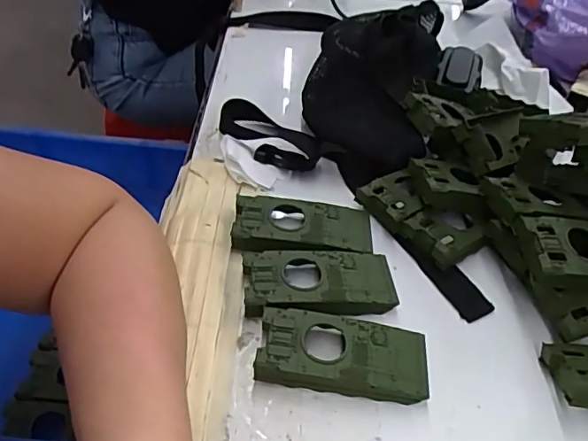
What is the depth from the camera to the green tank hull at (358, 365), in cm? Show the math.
Opposite edges: (257, 350), (428, 377)
Real span across the line of sight ≈ 10.8 cm
Span in the image = √((428 - 257)² + (377 - 350)²) = 173 px
Focal length ≈ 530 px
Depth = focal length × real span / span in the image = 530 × 10.8 / 173 = 33.1 cm
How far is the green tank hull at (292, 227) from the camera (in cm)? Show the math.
Opposite edges: (233, 222), (370, 228)
Real span across the line of sight ≈ 10.4 cm
Span in the image = √((370 - 233)² + (228 - 222)²) = 137 px
Depth = focal length × real span / span in the image = 530 × 10.4 / 137 = 40.2 cm
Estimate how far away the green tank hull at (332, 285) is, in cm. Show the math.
Opposite edges: (245, 290), (395, 287)
Real span across the line of sight ≈ 10.4 cm
Span in the image = √((395 - 245)² + (290 - 287)²) = 150 px
Depth = focal length × real span / span in the image = 530 × 10.4 / 150 = 36.7 cm
